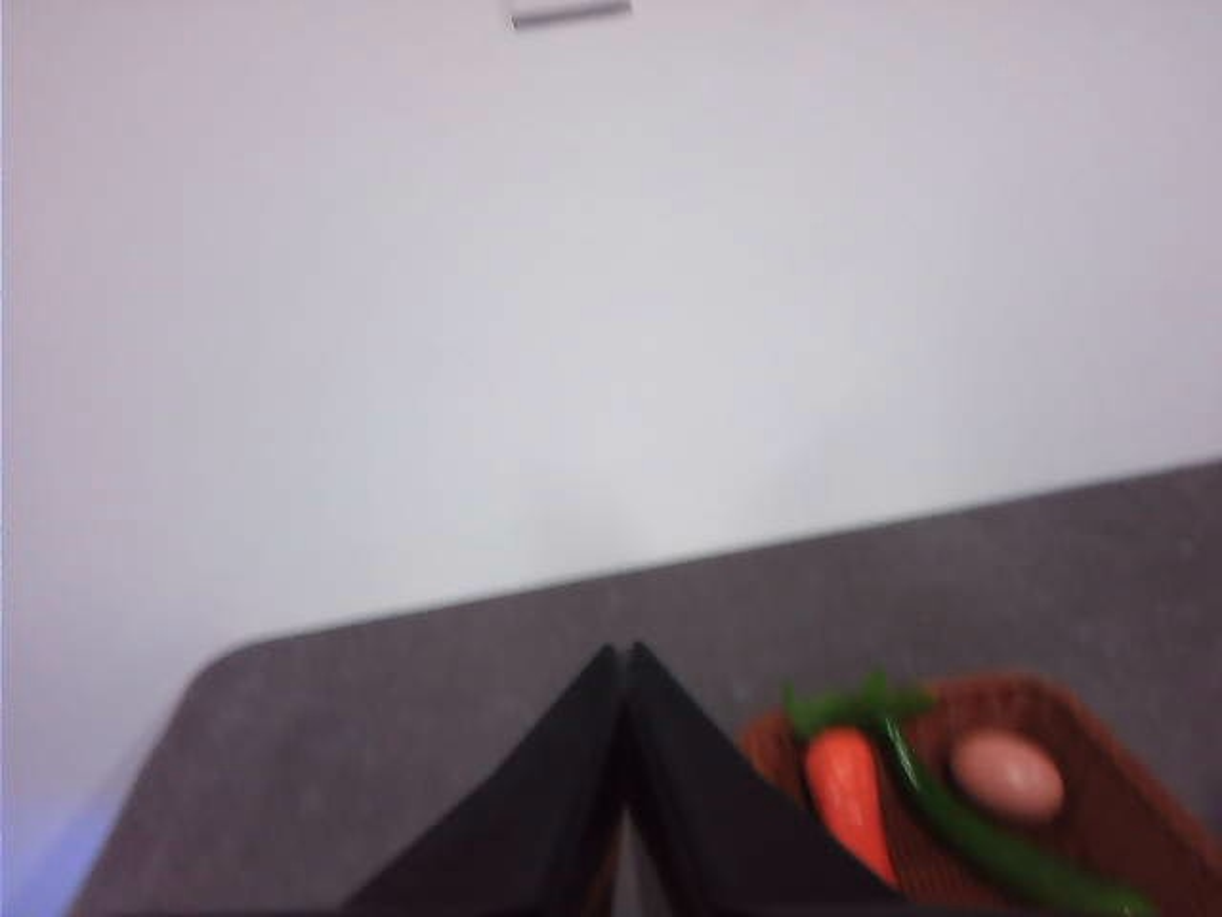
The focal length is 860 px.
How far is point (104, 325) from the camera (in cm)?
67.3
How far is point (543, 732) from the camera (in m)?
0.095
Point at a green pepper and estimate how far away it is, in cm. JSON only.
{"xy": [993, 849], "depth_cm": 44.4}
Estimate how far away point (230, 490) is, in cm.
73.2
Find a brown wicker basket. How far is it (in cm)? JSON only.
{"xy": [1108, 767], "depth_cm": 45.6}
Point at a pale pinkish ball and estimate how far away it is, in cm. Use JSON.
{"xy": [1007, 774], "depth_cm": 47.2}
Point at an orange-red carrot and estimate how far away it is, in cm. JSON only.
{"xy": [844, 791], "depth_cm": 45.7}
